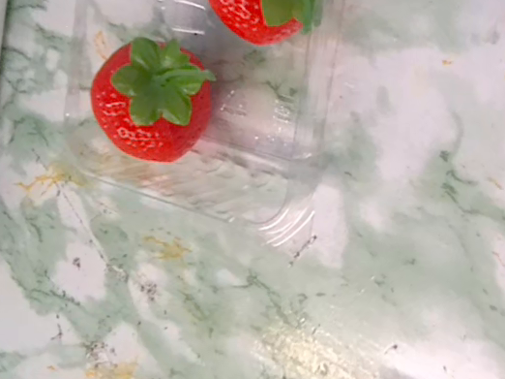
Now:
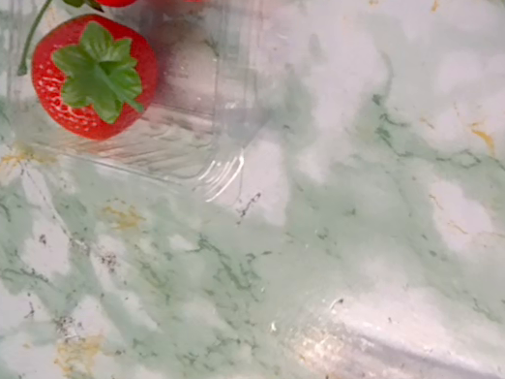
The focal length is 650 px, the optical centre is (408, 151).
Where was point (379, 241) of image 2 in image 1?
[438, 292]
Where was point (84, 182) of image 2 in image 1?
[126, 209]
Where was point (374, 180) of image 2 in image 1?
[437, 233]
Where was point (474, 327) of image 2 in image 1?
out of view
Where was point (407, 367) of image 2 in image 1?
out of view
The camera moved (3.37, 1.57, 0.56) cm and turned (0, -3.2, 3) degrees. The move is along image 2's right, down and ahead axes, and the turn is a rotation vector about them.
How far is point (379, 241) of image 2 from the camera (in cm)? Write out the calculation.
Match in image 1: (438, 292)
Lens distortion: small, but non-square pixels can throw off triangulation
Depth by eye ≈ 20.6 cm
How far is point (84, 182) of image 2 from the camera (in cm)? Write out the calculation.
Match in image 1: (126, 209)
Lens distortion: small
With the camera's turn undone = (126, 209) rotated by (0, 3.2, -3) degrees = (171, 221)
Shift in x = 171 − 84 = 87 px
Pixels from centre = 171 − 408 = -237 px
Depth = (focal length × move right − pixels from centre × move ahead) ÷ shift = (650 × 3.37 − (-237) × 0.56) ÷ 87 = (2190.5 − (-132.72)) ÷ 87 = 2323.22 ÷ 87 = 26.7 cm
